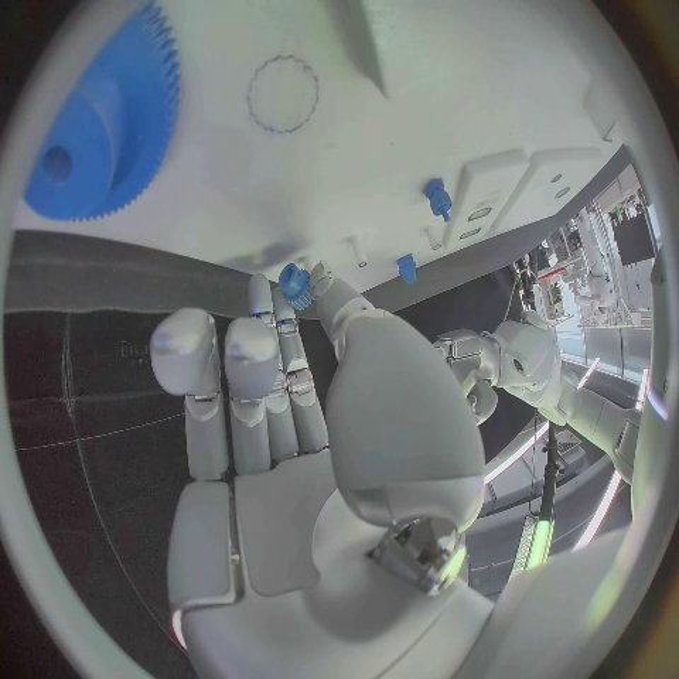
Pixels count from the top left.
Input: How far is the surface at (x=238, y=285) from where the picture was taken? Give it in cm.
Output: 15.5 centimetres
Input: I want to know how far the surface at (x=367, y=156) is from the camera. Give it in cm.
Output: 7.7 centimetres
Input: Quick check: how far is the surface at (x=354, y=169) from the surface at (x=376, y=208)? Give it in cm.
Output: 4.1 centimetres
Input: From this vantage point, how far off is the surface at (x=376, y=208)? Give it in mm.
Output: 119 millimetres
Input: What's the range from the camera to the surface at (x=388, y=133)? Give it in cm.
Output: 6.6 centimetres
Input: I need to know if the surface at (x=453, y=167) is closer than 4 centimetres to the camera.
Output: no
